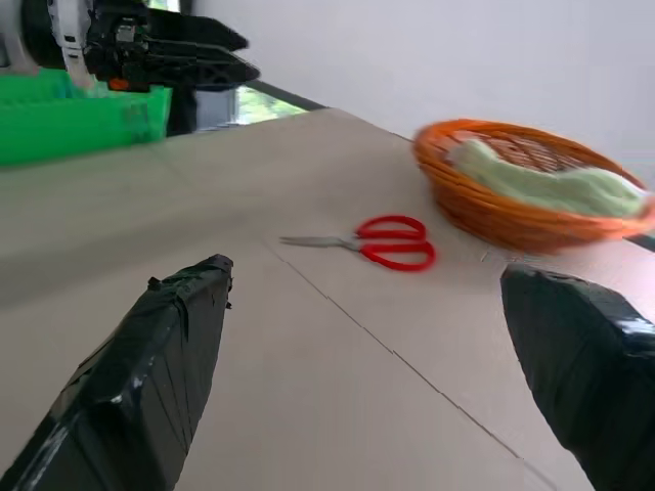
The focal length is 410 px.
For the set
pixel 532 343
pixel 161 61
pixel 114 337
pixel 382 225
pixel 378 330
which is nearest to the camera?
pixel 114 337

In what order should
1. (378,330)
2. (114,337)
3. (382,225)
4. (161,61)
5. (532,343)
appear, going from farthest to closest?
(382,225), (378,330), (161,61), (532,343), (114,337)

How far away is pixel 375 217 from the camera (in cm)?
47.2

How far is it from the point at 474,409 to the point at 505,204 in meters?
0.21

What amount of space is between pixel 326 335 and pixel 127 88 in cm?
22.9

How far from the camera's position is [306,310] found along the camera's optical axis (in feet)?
1.12

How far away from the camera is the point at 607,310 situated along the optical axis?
0.227 feet

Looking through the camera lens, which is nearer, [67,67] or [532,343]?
[532,343]

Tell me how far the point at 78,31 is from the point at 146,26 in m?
0.04

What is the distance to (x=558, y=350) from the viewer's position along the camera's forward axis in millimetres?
76

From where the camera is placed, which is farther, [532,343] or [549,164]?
[549,164]

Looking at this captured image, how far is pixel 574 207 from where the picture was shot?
41.8 centimetres

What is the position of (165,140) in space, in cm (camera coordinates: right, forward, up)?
(-23.6, 60.5, 15.7)

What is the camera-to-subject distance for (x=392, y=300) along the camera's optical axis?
0.36 metres

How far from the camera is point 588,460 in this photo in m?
0.07

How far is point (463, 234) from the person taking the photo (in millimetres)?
462

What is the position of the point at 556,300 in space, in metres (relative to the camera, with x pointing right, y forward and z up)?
(0.045, 0.077, -0.011)

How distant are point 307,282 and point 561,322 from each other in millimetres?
300

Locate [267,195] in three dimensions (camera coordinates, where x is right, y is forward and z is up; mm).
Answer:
(-66, 491, 59)

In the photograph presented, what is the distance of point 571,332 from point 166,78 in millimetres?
270

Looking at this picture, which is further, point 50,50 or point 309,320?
point 309,320

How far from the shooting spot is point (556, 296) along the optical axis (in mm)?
77

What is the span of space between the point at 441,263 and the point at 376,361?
0.15 meters
